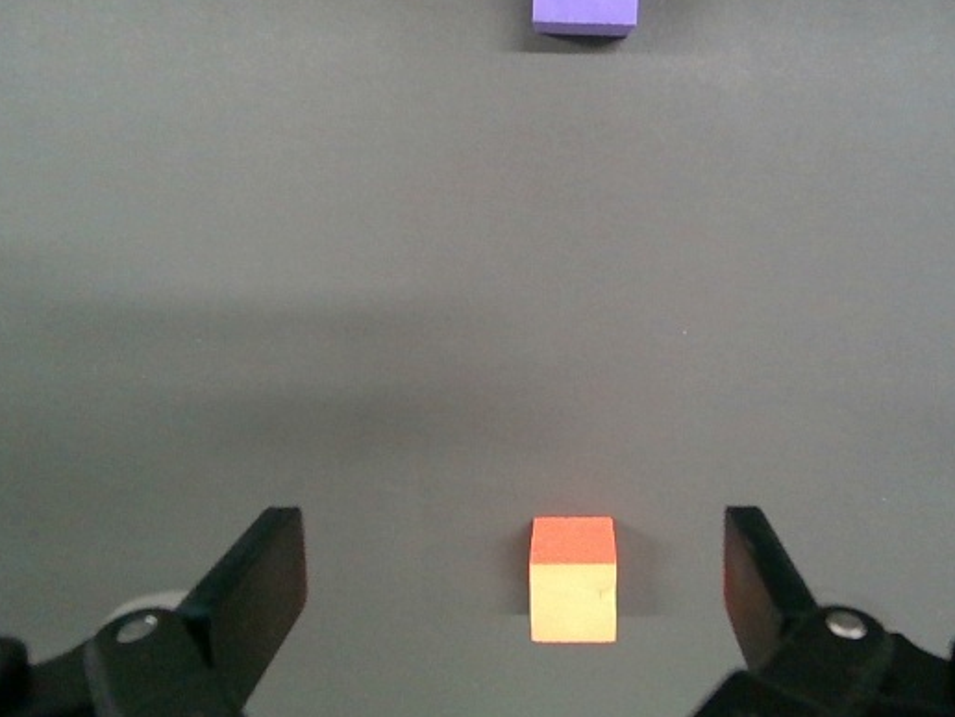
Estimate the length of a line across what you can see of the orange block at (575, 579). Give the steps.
Real span ≈ 5.9 cm
Edge pixels: (530, 579), (615, 579)
Span in the image = 615 - 530 = 85 px
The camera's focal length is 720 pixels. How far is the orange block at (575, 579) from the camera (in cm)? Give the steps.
Distance from the camera = focal length × real span / span in the image = 720 × 5.9 / 85 = 50.0 cm
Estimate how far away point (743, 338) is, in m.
0.520
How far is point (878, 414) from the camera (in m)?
0.530
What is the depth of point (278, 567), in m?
0.139
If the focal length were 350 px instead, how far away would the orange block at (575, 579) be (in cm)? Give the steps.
Distance from the camera = focal length × real span / span in the image = 350 × 5.9 / 85 = 24.3 cm
